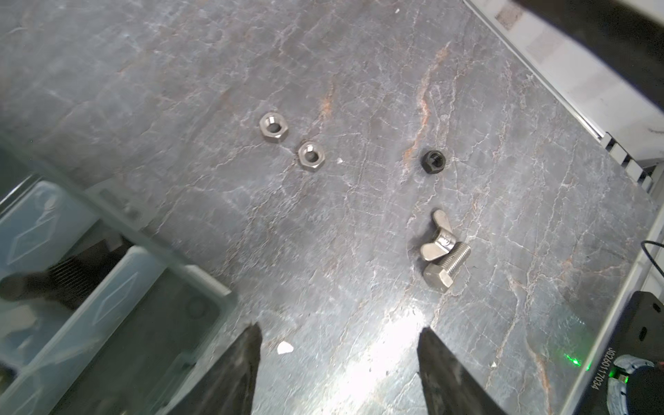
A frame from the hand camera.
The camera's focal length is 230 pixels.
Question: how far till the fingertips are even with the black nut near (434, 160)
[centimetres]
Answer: Approx. 17.8 cm

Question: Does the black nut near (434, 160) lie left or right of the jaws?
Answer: Right

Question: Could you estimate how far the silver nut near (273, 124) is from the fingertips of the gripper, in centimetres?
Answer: Approx. 19.4 cm

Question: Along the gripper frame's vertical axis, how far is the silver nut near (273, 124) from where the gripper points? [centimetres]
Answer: Up 5.2 cm

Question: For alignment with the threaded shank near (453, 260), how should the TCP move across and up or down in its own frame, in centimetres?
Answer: Right 10.7 cm; down 5.1 cm

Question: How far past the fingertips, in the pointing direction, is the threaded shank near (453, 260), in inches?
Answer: Approx. 4.2 in

